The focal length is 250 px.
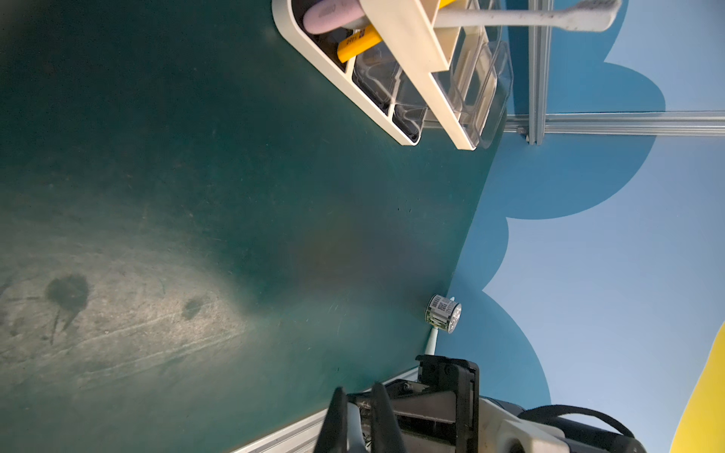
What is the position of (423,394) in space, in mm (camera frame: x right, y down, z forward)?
(51, 107, 197)

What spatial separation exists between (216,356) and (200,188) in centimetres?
13.7

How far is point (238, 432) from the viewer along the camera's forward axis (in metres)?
0.268

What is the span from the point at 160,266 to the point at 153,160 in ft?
0.212

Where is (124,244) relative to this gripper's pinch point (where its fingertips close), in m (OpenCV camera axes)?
(-0.141, -0.052, 0.059)

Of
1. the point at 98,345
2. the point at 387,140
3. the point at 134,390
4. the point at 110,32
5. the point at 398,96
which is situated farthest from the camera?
the point at 387,140

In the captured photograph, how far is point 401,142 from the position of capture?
1.121ft

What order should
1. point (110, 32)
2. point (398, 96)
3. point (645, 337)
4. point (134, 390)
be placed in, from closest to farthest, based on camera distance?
point (110, 32) → point (134, 390) → point (398, 96) → point (645, 337)

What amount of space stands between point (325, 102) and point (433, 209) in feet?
1.053

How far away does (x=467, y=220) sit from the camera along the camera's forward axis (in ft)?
2.275

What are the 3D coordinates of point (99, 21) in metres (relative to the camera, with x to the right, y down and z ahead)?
(-0.125, -0.103, 0.124)

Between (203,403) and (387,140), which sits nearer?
(203,403)

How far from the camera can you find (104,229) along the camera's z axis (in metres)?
0.145

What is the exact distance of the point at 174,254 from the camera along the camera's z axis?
176mm

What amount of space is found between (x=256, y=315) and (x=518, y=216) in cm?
72.1

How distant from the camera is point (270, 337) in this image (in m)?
0.265

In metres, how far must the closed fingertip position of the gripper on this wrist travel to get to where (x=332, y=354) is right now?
0.284

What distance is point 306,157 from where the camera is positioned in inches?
9.35

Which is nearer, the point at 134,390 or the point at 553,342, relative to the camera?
the point at 134,390

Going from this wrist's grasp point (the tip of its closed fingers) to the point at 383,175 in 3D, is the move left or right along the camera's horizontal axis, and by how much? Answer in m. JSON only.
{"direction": "right", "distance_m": 0.035}

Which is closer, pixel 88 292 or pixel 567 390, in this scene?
pixel 88 292

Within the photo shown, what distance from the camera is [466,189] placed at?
0.615 meters

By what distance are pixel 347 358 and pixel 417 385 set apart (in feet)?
0.597

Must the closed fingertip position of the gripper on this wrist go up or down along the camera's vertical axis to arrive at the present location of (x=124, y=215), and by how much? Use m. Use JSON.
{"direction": "up", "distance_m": 0.068}

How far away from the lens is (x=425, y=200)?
45.9cm

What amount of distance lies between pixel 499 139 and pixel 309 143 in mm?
683

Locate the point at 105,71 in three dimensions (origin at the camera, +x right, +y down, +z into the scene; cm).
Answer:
(-12.8, -8.4, 13.0)
